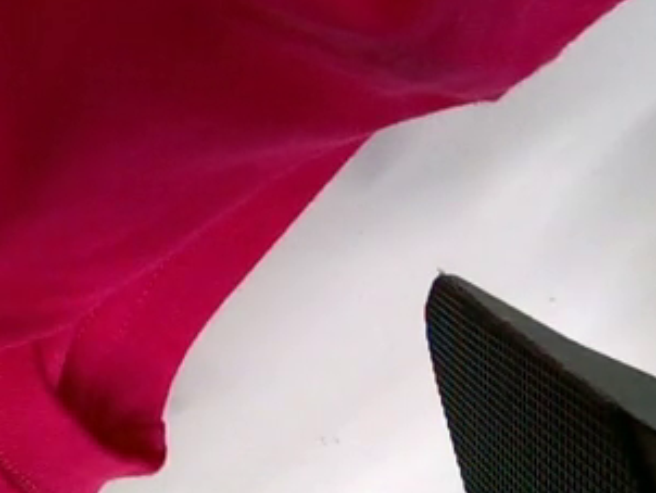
Could you estimate how far point 628,302 is from the camera in centimeters? Just the number.

24.5

how far apart point 628,302 and point 316,422
Measure in centimeters. Just the number.

9.0

What's the straight distance from point 237,439 over to point 376,31 in centimeters? Just the number.

13.3

Based on this photo, what's the distance between point 229,381 and point 405,261 in centimeters? Just the number.

5.1

